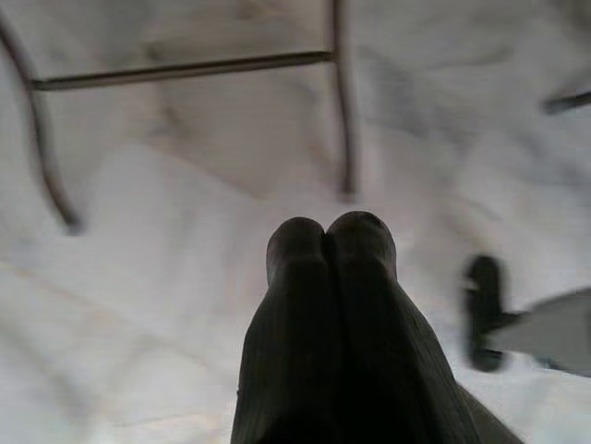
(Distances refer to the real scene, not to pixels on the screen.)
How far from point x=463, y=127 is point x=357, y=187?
about 0.275 meters

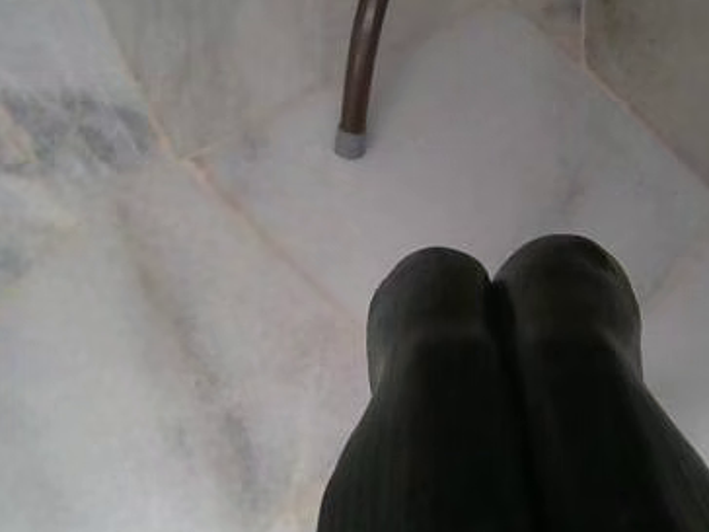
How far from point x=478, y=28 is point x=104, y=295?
about 0.385 meters

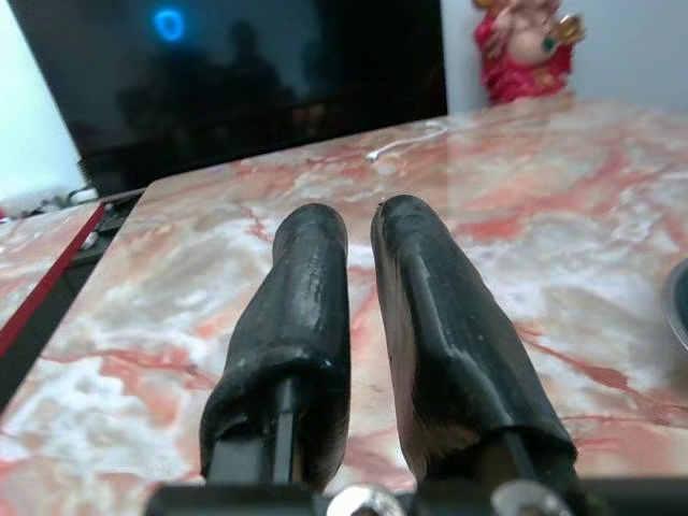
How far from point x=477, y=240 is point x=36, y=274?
about 0.550 meters

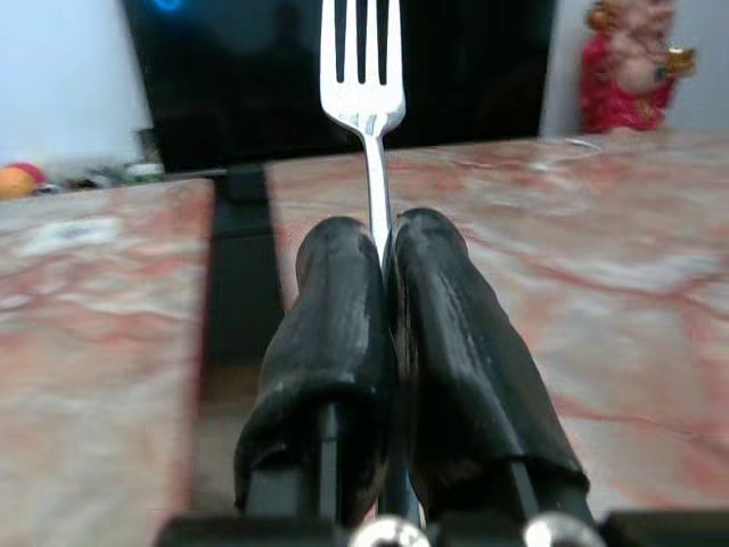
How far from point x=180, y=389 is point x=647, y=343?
about 0.328 meters

